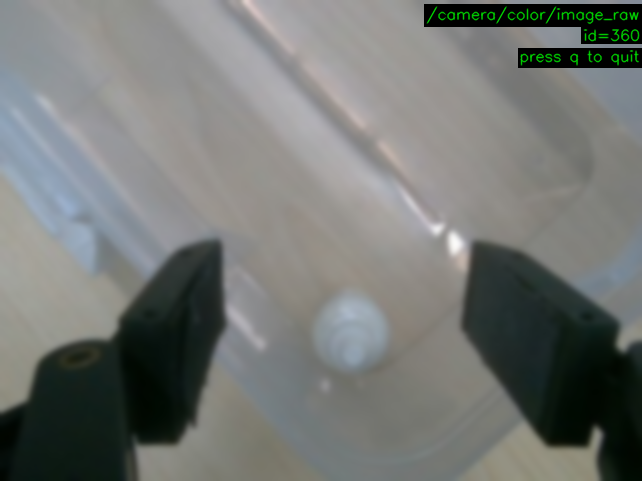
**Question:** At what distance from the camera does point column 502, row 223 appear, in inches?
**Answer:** 8.9

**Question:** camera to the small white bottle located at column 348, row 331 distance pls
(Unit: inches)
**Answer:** 8.9

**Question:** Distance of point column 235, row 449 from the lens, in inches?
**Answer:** 8.8

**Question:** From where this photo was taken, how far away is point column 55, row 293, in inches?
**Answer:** 9.0

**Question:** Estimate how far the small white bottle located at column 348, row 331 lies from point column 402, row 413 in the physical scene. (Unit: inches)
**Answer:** 2.0

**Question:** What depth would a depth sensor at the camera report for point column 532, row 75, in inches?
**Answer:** 9.0

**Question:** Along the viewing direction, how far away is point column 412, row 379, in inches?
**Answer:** 8.9

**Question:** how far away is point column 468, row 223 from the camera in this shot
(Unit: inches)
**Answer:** 8.9

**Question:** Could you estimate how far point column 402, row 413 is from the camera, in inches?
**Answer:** 8.8

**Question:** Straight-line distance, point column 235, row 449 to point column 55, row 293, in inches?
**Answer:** 5.0

